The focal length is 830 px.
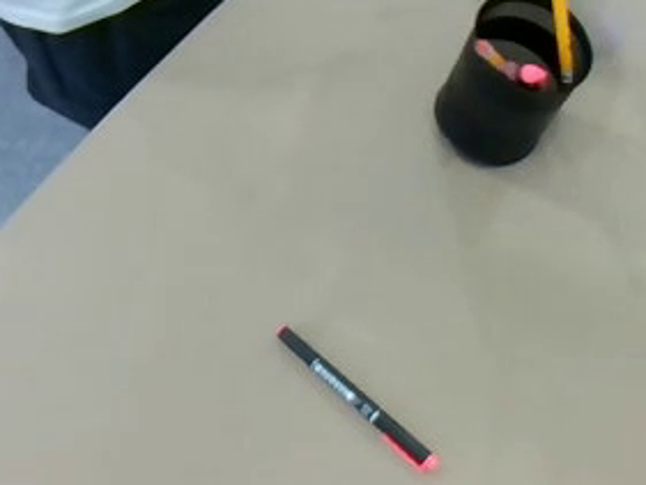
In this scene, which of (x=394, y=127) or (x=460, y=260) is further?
(x=394, y=127)

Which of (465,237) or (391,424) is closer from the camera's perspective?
(391,424)

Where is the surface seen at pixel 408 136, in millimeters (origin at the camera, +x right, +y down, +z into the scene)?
(63, -79, 617)

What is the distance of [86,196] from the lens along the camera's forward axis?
0.607 meters

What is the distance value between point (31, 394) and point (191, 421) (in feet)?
0.380

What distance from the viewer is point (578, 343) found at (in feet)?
1.783

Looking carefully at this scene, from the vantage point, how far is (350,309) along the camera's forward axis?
0.560 m

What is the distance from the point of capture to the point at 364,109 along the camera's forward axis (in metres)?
0.629

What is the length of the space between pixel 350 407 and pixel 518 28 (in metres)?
0.283

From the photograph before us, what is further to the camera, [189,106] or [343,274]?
[189,106]

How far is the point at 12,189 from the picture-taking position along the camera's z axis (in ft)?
5.610

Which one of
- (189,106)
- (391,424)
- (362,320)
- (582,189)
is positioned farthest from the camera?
(189,106)

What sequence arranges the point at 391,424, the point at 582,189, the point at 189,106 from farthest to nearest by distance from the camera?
1. the point at 189,106
2. the point at 582,189
3. the point at 391,424

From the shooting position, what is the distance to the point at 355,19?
669 millimetres

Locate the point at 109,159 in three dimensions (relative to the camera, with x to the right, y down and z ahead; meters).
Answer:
(-0.162, -0.064, 0.619)

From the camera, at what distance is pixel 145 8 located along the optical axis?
847 mm

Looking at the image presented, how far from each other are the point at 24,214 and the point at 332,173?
0.763ft

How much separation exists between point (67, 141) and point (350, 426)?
1.401m

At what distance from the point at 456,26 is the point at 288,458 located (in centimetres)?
36.9

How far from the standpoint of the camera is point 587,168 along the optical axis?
1.972 ft

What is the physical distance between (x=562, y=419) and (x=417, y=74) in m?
0.285

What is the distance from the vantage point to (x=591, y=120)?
24.40 inches

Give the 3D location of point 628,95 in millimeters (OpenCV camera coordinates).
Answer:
(243, -119, 630)
